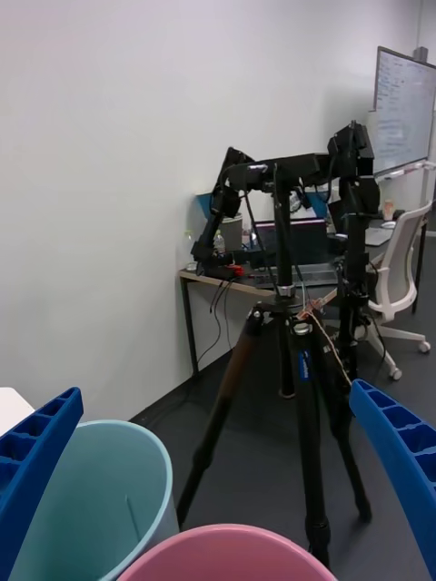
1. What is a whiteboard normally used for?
It is used for writing and drawing notes that can be wiped off.
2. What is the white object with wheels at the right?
Chair
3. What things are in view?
A blue gripper, a light blue bin, a pink bin, a black tripod with robot arms, a desk, an office chair and a whiteboard are in view.
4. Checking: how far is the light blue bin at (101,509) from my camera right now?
approximately 0.4 metres
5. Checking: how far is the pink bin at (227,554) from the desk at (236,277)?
approximately 1.4 metres
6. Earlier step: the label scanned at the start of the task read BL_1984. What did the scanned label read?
The scanned label read BL_1984.
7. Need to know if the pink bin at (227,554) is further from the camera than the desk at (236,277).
no
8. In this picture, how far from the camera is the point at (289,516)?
approximately 1.3 metres
